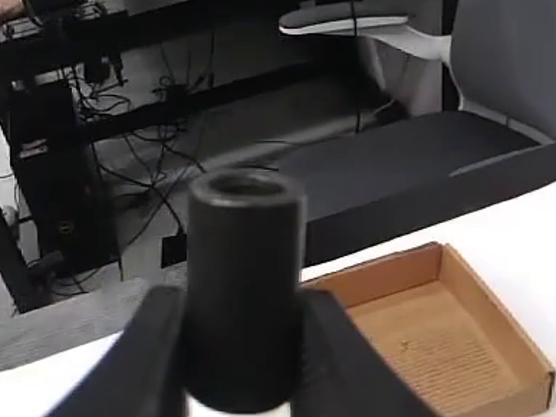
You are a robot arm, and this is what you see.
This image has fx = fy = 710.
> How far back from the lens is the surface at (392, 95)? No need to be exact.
2143 millimetres
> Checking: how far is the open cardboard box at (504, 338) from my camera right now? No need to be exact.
566 millimetres
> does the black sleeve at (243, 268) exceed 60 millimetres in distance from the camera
yes
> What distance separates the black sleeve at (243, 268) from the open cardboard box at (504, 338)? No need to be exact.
504 millimetres
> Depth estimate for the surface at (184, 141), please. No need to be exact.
2261 millimetres
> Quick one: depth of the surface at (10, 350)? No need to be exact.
654 millimetres
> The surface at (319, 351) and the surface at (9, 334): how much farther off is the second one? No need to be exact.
575 millimetres
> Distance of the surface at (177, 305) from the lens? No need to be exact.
107 millimetres
